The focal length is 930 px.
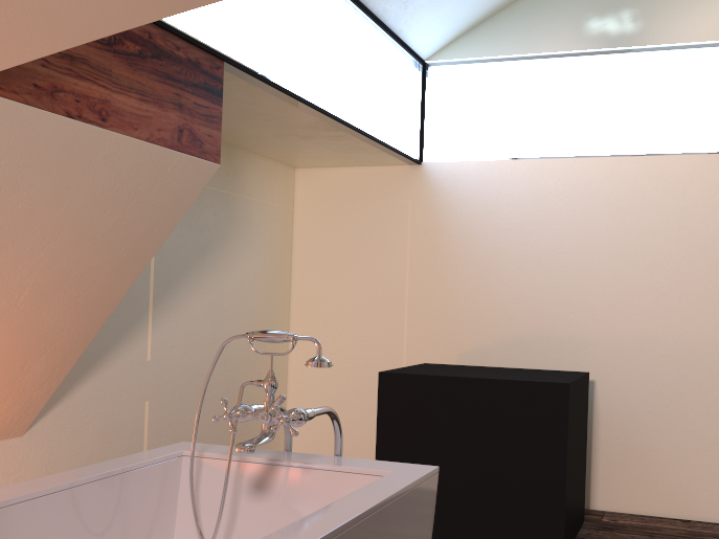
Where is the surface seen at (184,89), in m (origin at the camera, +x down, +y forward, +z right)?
(-0.57, 2.96, -0.56)

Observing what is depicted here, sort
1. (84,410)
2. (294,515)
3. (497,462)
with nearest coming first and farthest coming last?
(294,515) < (84,410) < (497,462)

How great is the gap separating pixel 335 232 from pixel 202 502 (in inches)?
126

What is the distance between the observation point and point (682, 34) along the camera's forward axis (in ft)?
16.6

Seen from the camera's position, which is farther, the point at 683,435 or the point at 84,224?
the point at 683,435

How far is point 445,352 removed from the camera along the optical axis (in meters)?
5.37

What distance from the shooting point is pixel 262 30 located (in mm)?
3579

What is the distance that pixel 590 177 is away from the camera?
5147 millimetres

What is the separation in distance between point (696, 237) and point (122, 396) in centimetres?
304

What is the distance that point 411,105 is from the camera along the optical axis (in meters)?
5.45

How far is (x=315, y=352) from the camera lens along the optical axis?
5.64 m

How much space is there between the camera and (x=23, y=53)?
206 centimetres

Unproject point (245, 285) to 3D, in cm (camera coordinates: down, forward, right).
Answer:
(9, 512, -63)

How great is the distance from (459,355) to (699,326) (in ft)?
4.23

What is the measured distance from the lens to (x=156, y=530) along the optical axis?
249 centimetres

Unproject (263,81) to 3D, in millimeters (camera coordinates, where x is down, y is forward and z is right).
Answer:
(-705, 3483, -361)

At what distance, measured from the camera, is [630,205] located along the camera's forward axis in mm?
5065

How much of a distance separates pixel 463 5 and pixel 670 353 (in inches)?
85.2

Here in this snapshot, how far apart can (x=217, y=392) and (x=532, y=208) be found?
2.02m

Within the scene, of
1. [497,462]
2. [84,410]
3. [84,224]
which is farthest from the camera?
[497,462]

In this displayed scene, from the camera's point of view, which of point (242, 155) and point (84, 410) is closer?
point (84, 410)

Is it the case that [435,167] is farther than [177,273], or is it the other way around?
[435,167]

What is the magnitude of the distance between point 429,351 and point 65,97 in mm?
3353
